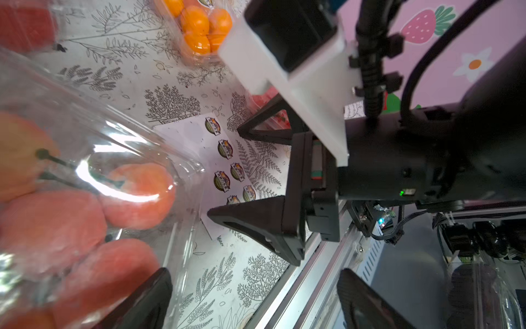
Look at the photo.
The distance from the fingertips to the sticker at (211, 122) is 0.17m.
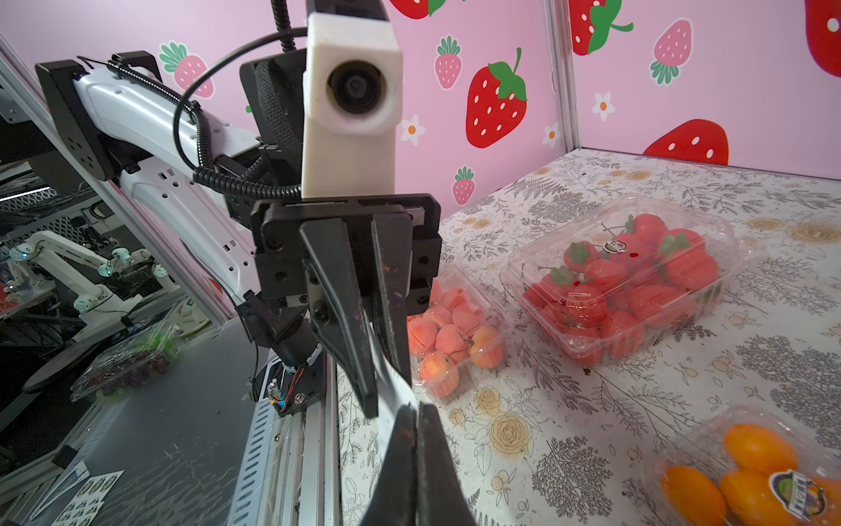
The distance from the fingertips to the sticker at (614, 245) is 0.32m.
